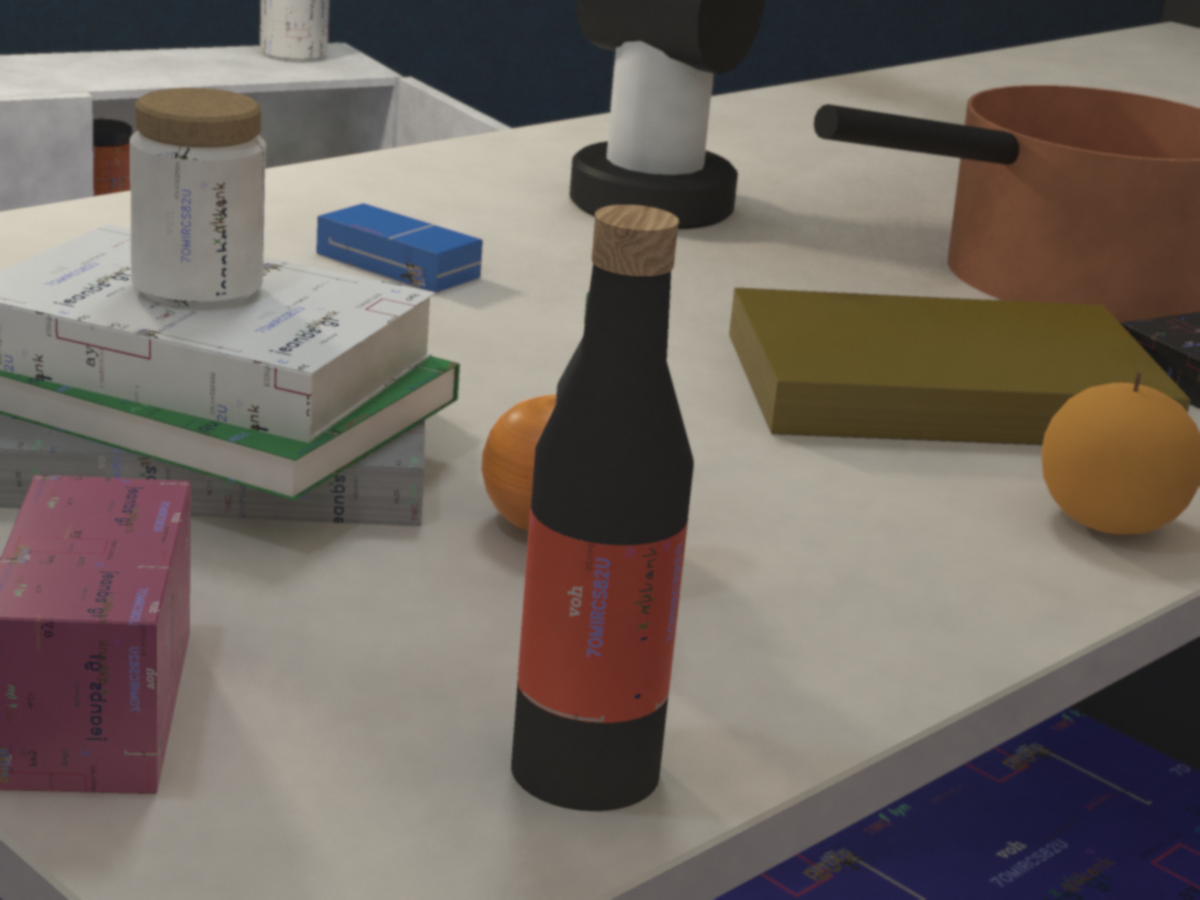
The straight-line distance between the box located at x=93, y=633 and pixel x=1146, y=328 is 77.2 centimetres.
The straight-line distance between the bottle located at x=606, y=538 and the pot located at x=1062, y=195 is 71.8 centimetres.
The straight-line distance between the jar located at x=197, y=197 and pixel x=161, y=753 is 31.4 centimetres.
